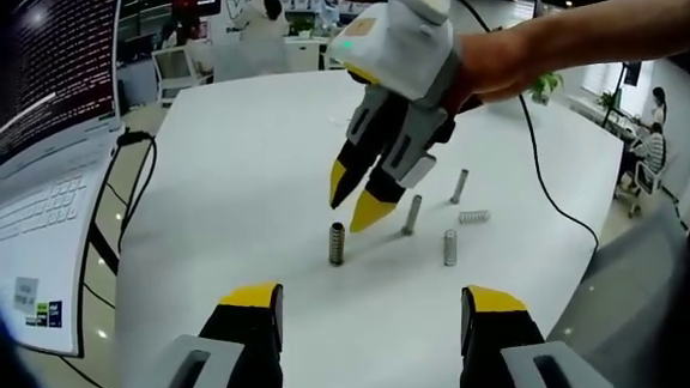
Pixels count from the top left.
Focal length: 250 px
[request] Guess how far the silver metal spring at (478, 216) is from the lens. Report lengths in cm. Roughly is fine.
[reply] 36 cm.
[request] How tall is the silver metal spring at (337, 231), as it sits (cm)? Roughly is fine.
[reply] 6 cm.
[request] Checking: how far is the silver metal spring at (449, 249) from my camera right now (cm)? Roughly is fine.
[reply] 30 cm.
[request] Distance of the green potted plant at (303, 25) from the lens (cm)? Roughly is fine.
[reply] 310 cm.
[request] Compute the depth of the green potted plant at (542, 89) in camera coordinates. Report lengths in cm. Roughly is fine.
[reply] 79 cm.
